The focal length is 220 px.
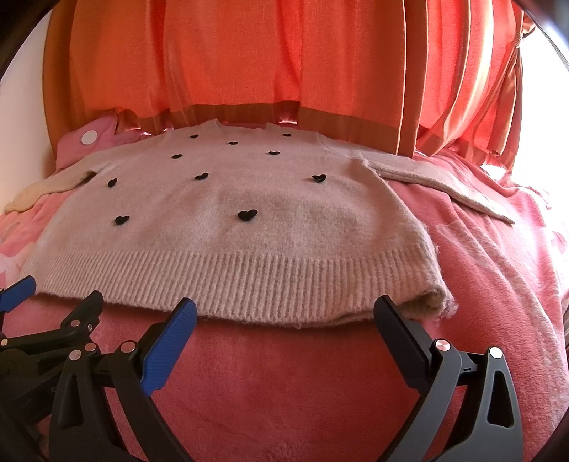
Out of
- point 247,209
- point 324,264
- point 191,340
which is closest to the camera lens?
point 191,340

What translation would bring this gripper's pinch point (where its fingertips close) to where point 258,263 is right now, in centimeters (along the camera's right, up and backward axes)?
(-2.0, 1.6, -3.2)

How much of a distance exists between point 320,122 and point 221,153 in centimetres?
27.6

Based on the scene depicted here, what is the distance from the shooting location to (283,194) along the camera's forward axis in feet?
0.758

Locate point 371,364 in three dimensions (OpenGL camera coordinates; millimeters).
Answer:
(55, -80, -111)

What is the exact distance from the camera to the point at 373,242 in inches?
6.80

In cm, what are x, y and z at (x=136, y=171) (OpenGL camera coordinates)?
(-24.9, 10.8, -29.6)

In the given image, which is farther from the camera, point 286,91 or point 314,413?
point 286,91

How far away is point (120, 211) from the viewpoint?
0.679 ft

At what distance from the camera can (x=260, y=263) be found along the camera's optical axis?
6.34 inches

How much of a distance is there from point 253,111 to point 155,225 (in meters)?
0.456

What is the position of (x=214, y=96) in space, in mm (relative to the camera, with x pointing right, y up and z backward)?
(-179, 360, -462)

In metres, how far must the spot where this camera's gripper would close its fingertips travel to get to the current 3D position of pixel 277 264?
0.036

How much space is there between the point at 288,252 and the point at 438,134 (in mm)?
676

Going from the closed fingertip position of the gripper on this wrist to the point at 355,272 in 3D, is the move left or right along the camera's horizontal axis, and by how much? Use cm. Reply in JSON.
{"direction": "right", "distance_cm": 5.0}

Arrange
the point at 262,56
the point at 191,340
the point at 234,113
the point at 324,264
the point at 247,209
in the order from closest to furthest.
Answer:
the point at 191,340 → the point at 324,264 → the point at 247,209 → the point at 262,56 → the point at 234,113

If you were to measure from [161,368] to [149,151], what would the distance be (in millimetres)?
457

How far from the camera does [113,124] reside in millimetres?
409

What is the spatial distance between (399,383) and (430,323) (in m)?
0.051

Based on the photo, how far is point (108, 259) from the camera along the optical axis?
5.93 inches

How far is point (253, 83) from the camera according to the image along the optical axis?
0.445 m

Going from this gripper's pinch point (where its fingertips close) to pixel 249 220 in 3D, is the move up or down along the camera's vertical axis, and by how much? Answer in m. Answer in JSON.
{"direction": "up", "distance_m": 0.051}

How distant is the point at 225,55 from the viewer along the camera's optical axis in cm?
37.5

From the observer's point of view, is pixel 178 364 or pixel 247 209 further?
pixel 247 209

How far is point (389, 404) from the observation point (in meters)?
0.089

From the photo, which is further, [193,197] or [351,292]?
[193,197]

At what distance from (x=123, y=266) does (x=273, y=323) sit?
0.438 feet
